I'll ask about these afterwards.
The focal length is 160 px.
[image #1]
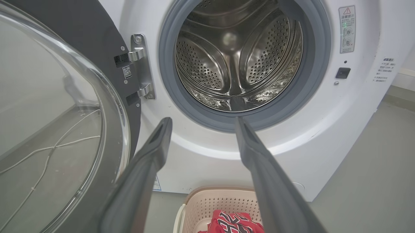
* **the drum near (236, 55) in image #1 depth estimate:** 26.7 inches.
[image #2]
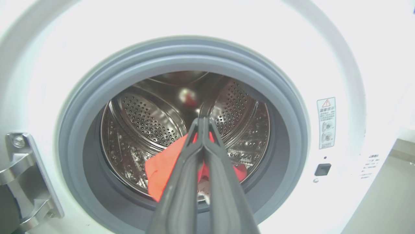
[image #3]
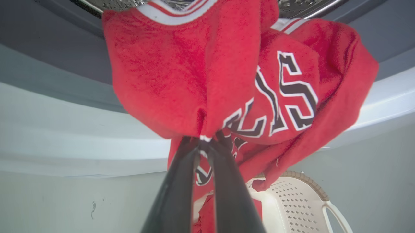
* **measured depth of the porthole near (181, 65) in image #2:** 6.7 inches.
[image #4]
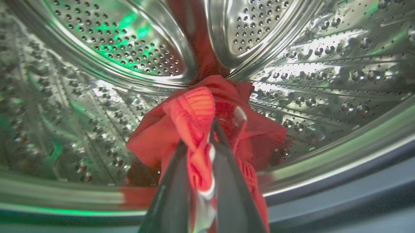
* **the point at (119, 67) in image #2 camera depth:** 6.5 inches.
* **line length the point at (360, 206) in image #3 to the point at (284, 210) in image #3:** 8.7 inches.
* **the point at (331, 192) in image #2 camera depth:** 10.2 inches.
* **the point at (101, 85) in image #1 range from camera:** 7.2 inches.
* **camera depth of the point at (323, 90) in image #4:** 9.6 inches.
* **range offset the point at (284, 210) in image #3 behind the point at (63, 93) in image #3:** 10.4 inches.
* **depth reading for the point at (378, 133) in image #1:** 34.3 inches.
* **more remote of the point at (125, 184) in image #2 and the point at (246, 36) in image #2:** The point at (125, 184) in image #2.
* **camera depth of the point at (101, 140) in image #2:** 10.9 inches.
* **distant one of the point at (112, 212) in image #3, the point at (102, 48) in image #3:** The point at (112, 212) in image #3.
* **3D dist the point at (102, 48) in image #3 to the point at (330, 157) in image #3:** 22.8 inches.
